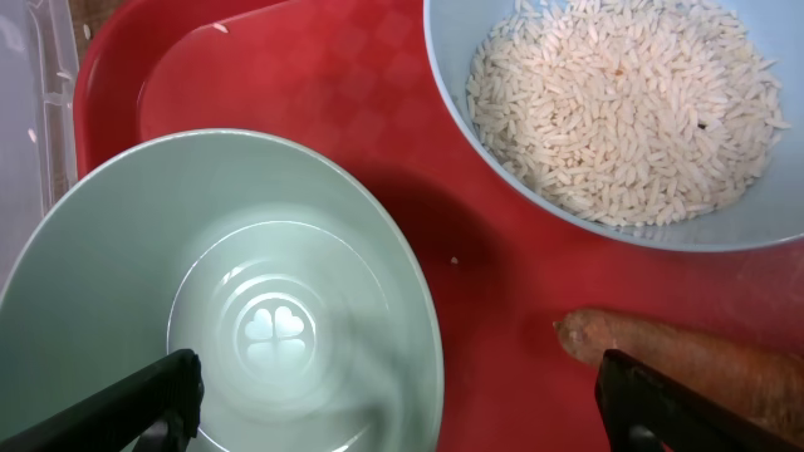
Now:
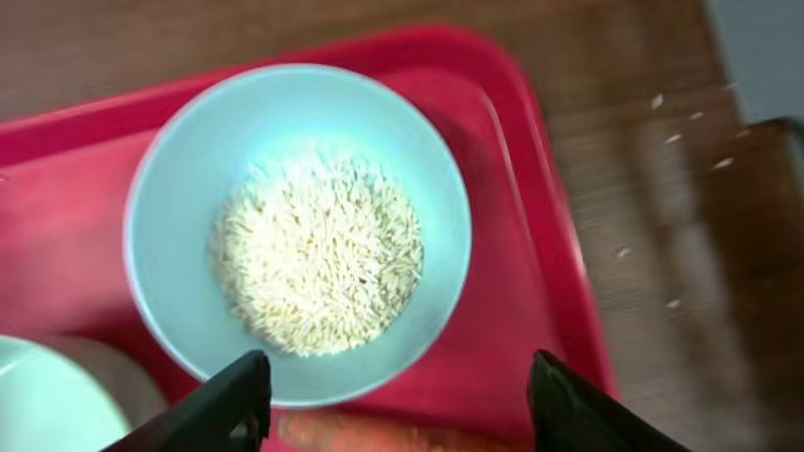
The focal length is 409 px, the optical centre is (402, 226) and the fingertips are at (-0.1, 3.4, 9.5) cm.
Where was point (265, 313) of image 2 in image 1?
[557, 164]
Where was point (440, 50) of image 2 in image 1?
out of view
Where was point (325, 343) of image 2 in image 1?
[650, 208]
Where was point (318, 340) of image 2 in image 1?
[639, 203]
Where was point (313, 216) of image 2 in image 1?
[617, 43]
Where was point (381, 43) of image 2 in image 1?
out of view
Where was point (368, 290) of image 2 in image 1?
[712, 137]
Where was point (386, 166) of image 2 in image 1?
out of view
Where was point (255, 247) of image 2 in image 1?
[536, 84]
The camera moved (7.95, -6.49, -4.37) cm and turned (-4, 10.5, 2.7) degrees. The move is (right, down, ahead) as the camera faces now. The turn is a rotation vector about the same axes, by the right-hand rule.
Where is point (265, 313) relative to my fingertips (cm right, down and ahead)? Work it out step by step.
Match in image 1: (557, 164)
Lens distortion: small
Without the rotation = (557, 164) rotated by (4, -10.5, -2.7) degrees = (474, 133)
Shift in x = 474 - 265 = 209 px
Pixels from centre = 474 - 402 = 72 px
Depth = (focal length * move right - pixels from centre * move ahead) / shift = (409 * 7.95 - 72 * (-4.37)) / 209 = (3251.55 - (-314.64)) / 209 = 3566.19 / 209 = 17.1 cm
Right of the camera = (x - centre x) * depth / focal length = (265 - 402) * 17.1 / 409 = -5.7 cm
Down from the camera = (y - centre y) * depth / focal length = (313 - 226) * 17.1 / 409 = 3.6 cm
From the fingertips = (right, down, depth) - fingertips = (-5.7, 3.6, 17.1) - (-0.1, 3.4, 9.5) = (-5.6, 0.2, 7.6) cm
Between the fingers? no
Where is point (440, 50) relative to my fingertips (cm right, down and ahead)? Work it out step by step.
Match in image 1: out of view, so can't triangulate
Depth by eye ~ 18.8 cm
Right of the camera = (x - centre x) * depth / focal length = (440 - 402) * 18.8 / 409 = 1.7 cm
Down from the camera = (y - centre y) * depth / focal length = (50 - 226) * 18.8 / 409 = -8.1 cm
From the fingertips = (right, down, depth) - fingertips = (1.7, -8.1, 18.8) - (-0.1, 3.4, 9.5) = (1.8, -11.5, 9.3) cm
Between the fingers? no
